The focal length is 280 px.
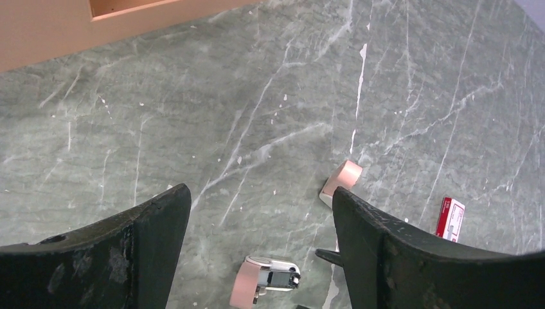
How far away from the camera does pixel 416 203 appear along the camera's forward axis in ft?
1.26

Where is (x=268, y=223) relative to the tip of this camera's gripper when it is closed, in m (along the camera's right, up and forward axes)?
(0.003, -0.048, 0.125)

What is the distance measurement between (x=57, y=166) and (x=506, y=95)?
70.7cm

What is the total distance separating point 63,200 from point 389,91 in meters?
0.37

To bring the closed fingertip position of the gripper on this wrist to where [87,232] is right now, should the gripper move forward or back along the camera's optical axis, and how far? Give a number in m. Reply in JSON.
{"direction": "back", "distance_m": 0.068}

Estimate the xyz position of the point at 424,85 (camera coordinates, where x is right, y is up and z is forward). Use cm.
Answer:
(22.5, 10.3, 40.6)

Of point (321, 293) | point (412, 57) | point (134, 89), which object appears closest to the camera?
point (134, 89)

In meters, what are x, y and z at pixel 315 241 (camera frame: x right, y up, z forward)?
(0.048, -0.092, 0.300)

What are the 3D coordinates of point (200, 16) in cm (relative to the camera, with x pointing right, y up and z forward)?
(-6.4, 12.5, 24.7)

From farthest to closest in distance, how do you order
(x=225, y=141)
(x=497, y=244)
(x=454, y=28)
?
(x=497, y=244)
(x=454, y=28)
(x=225, y=141)

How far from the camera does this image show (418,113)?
1.297ft

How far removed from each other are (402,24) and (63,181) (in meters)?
0.43

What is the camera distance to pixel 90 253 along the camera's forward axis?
0.07 m

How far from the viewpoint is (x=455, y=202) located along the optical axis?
408 millimetres

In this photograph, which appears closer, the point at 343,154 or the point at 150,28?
the point at 150,28

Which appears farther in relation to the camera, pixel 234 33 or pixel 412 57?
pixel 412 57

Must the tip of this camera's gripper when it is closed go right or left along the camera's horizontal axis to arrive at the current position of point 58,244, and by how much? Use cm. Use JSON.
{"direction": "left", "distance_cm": 4.7}

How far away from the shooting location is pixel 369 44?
354 millimetres

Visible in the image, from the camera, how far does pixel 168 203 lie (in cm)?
11.6

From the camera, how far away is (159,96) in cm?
23.0

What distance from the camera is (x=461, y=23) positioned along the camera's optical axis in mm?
462

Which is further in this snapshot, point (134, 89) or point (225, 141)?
point (225, 141)

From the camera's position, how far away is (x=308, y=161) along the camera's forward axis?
0.30 m

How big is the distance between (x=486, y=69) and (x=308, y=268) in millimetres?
492

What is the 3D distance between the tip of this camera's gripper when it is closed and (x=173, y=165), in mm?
114

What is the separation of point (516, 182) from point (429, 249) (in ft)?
2.12

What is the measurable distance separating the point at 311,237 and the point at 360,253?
203 mm
